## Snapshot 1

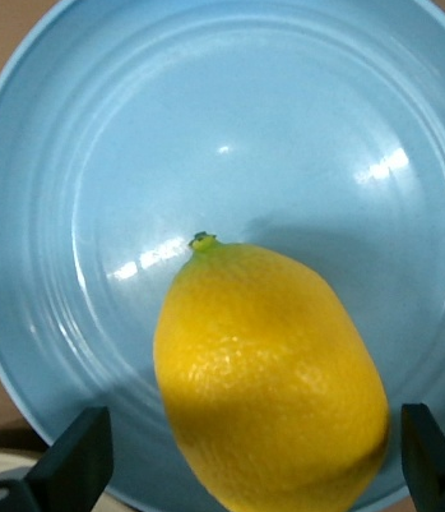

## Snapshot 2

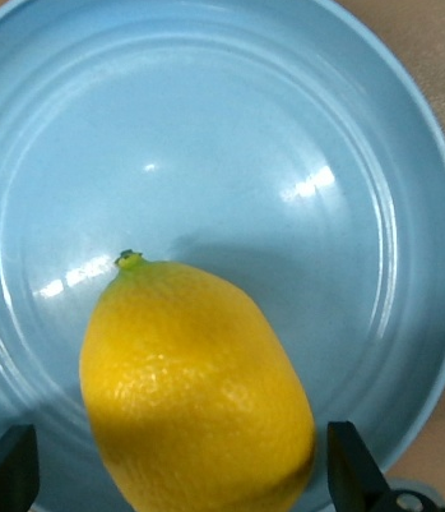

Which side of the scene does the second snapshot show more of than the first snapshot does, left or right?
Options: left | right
right
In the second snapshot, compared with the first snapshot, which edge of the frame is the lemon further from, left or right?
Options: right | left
right
